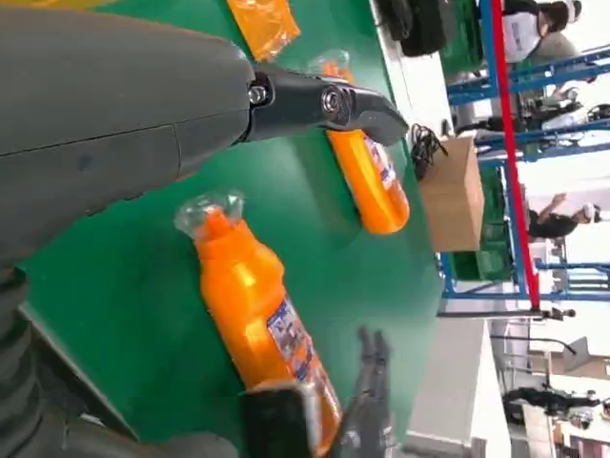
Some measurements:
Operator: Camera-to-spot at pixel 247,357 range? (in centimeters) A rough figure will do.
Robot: about 36 cm
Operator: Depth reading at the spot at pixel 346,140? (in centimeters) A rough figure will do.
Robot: about 55 cm
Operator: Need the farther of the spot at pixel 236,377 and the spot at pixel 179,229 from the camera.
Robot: the spot at pixel 236,377
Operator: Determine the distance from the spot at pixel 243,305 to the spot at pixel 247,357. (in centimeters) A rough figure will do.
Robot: about 5 cm
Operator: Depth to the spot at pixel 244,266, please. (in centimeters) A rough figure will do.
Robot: about 34 cm
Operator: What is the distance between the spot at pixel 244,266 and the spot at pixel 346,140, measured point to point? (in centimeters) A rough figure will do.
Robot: about 28 cm
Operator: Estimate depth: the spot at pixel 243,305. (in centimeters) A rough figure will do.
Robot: about 34 cm
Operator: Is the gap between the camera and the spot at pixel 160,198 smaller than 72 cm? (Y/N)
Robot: Y
